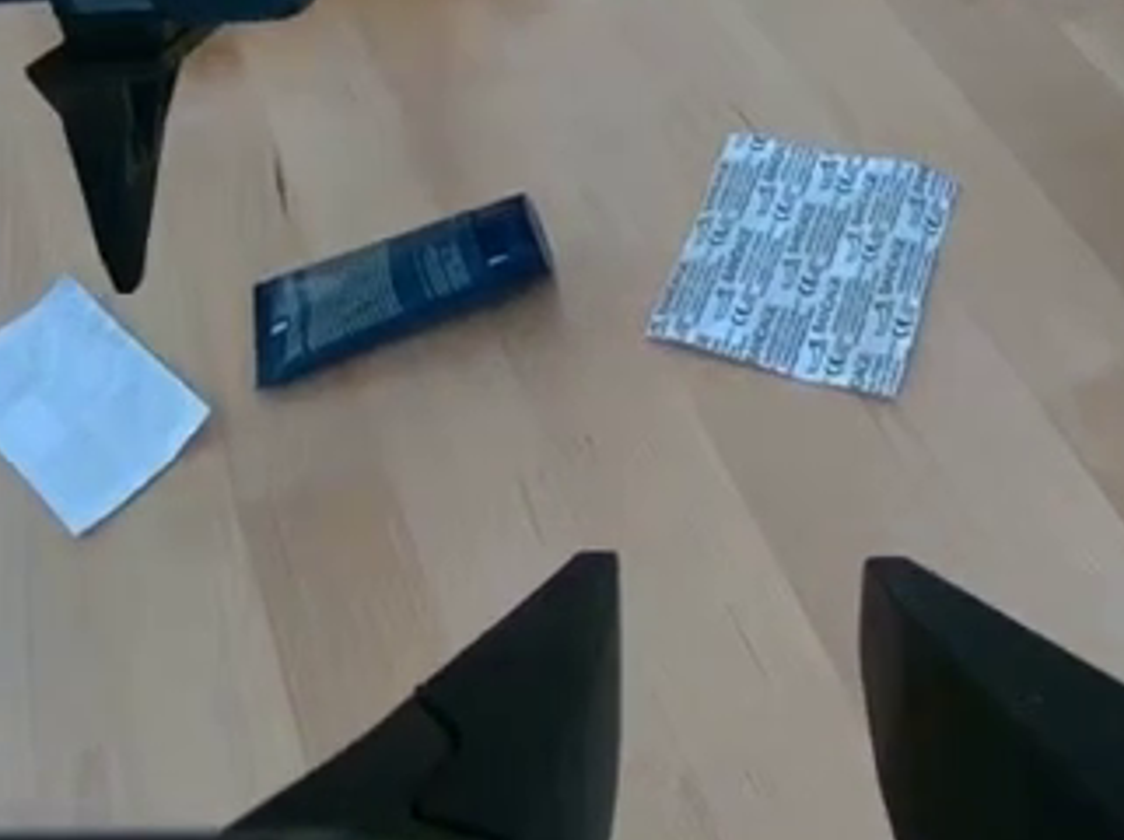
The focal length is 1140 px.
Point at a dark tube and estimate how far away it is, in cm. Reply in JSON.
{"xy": [400, 292], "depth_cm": 36.4}
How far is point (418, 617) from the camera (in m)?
0.33
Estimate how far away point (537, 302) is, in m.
0.38
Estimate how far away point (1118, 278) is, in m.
0.36
